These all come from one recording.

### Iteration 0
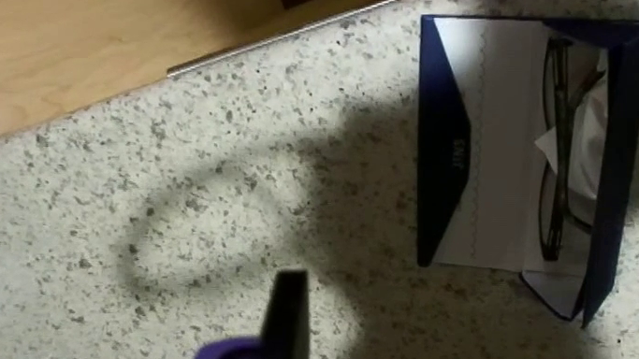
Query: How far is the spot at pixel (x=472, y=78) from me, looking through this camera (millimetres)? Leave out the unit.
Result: 405

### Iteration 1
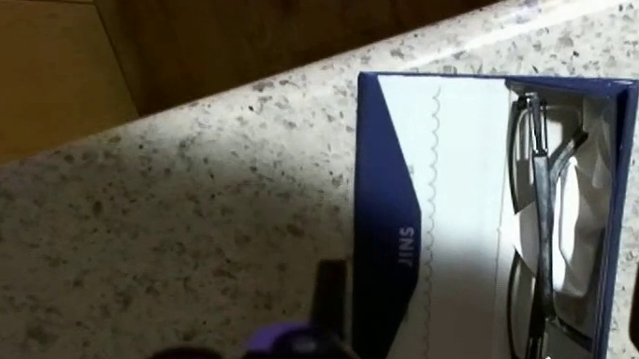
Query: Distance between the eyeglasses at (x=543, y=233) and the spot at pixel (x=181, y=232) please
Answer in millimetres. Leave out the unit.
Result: 180
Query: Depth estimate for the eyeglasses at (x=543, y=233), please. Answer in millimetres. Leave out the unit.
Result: 307
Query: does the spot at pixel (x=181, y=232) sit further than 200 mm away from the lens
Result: Yes.
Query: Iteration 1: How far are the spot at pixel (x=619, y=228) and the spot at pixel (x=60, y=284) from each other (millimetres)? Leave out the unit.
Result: 282
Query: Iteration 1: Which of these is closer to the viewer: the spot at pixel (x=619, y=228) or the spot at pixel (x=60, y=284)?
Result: spot at pixel (x=619, y=228)

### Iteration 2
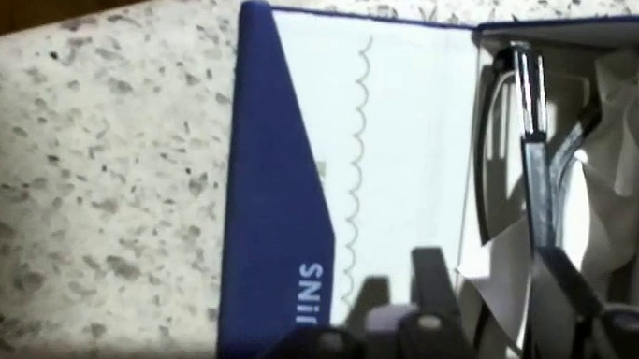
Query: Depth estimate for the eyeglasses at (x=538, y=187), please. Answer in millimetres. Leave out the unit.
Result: 196
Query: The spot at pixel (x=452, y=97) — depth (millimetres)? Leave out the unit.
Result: 210
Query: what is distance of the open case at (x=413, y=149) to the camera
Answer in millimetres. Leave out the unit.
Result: 211
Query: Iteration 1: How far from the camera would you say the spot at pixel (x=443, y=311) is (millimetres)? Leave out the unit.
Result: 344
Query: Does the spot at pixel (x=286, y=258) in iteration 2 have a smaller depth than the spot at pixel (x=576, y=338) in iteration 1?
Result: Yes.

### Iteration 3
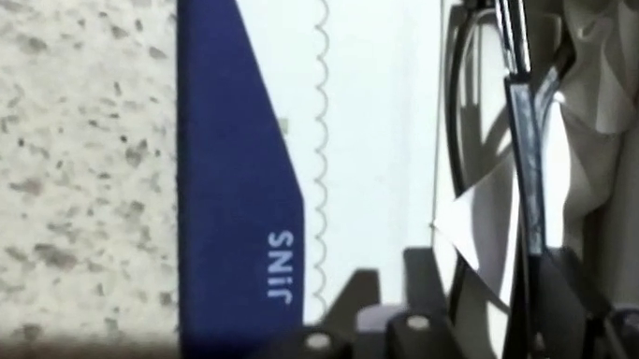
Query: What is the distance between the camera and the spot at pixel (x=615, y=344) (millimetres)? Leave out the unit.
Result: 118
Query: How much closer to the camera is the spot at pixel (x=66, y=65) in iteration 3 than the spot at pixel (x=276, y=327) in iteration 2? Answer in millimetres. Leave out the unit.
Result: 31
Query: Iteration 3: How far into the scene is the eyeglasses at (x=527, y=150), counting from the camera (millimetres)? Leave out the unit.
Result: 186
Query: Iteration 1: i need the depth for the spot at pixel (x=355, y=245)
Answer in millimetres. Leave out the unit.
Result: 340
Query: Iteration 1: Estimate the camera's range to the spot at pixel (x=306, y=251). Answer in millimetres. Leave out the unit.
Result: 350
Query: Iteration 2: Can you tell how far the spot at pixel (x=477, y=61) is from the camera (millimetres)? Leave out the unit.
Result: 209
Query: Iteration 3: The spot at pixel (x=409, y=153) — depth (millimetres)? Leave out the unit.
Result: 202
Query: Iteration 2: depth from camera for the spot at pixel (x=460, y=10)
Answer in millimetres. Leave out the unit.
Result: 210
